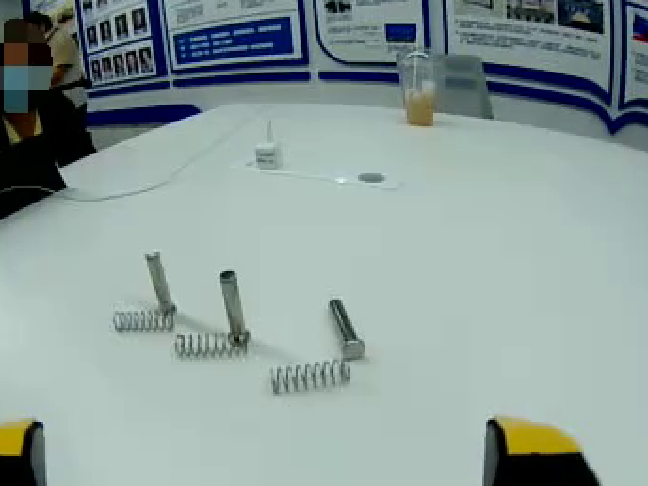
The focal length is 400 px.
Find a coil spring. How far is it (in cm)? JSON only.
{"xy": [324, 375], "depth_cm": 24.6}
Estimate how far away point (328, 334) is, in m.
0.290
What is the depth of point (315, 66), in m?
2.296
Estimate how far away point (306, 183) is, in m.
0.570
